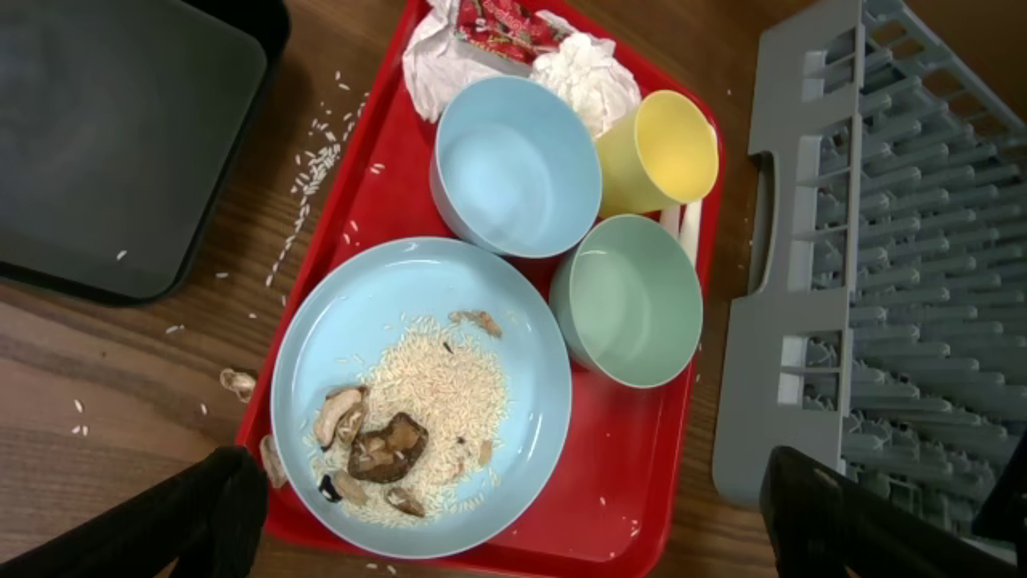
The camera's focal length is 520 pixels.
Looking at the yellow cup, how wide is it in cm?
To fit around the yellow cup, the fingers should spread 8.4 cm.
What is the true 3D distance from the yellow cup near (658, 146) to the blue bowl near (515, 177) in cm?
The Euclidean distance from the yellow cup near (658, 146) to the blue bowl near (515, 177) measures 11.1 cm.
What is the depth value of the blue bowl near (515, 177) in cm?
The depth of the blue bowl near (515, 177) is 37.6 cm.
